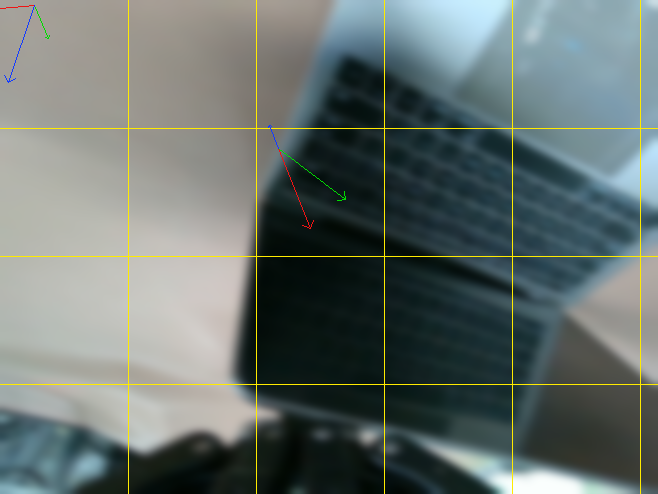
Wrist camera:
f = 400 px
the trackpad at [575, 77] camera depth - 0.23 m
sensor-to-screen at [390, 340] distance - 0.24 m
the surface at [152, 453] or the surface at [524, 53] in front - The surface at [152, 453]
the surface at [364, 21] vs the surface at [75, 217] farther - The surface at [75, 217]
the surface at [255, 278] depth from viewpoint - 0.23 m
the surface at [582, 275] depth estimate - 0.34 m
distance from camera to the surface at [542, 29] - 0.22 m
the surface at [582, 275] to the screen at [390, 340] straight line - 0.21 m
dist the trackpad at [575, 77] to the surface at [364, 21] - 0.13 m
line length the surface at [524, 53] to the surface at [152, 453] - 0.26 m
